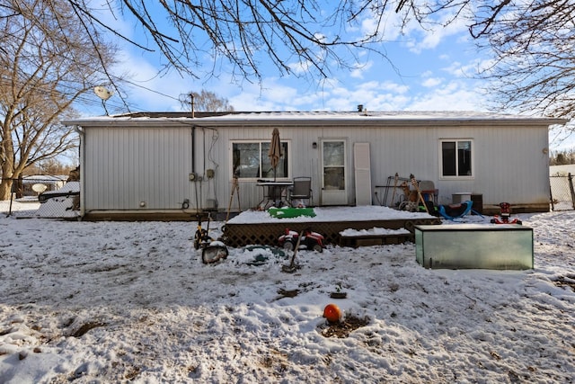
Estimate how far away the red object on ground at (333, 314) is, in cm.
223.6
